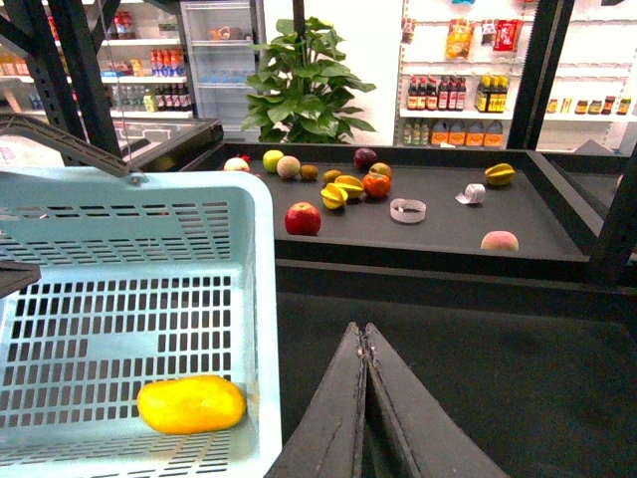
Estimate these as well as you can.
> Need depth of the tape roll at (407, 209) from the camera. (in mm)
1128 mm.
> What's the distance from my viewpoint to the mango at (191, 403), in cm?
44.0 cm.
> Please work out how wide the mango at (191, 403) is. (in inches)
2.5 in.
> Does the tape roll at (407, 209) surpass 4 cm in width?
Yes.
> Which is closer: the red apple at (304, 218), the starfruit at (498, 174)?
The red apple.
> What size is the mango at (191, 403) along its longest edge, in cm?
12.1 cm.
